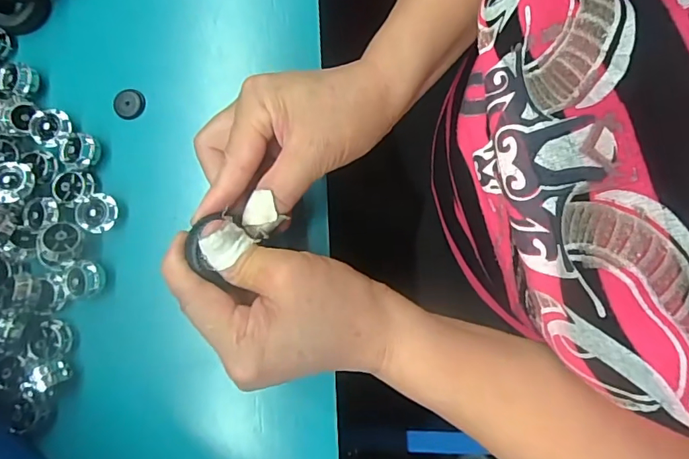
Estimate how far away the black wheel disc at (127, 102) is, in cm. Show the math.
Opposite edges: (112, 104), (146, 104)
Physical size ≈ 2.3 cm
Size in pixels = 146 - 112 = 34 px
Focal length ≈ 480 px
Distance from the camera = focal length × physical size / size in pixels = 480 × 2.3 / 34 = 32.5 cm
